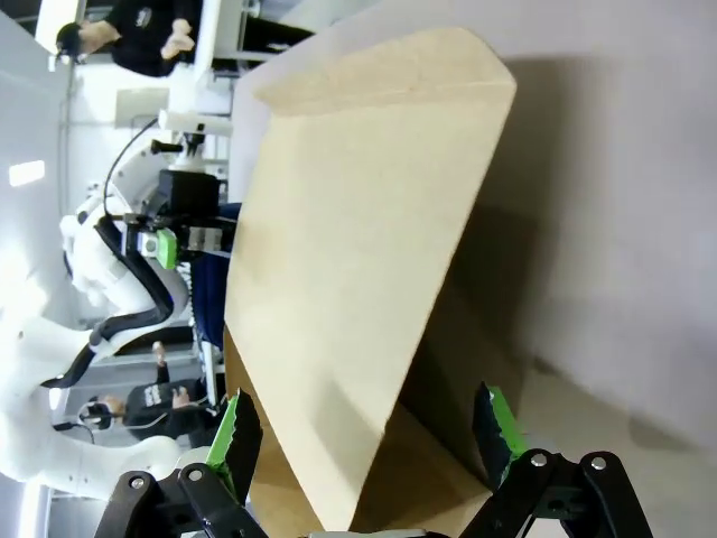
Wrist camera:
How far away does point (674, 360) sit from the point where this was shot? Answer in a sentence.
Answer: From where the picture was taken, point (674, 360) is about 10.2 cm away.
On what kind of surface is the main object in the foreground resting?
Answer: It is resting on a plain, pale, flat surface.
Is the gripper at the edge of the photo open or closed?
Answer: The gripper is open, as its two fingers are spread apart.
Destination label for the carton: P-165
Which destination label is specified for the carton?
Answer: The specified destination label is P-165.
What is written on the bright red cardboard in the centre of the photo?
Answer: The cardboard is tan rather than bright red, and no writing is visible on it.
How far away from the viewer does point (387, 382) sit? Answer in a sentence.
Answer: The camera sees point (387, 382) at a depth of 12.9 cm.
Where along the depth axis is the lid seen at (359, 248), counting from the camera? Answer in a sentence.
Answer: The lid seen at (359, 248) sits 15.7 cm from the camera.
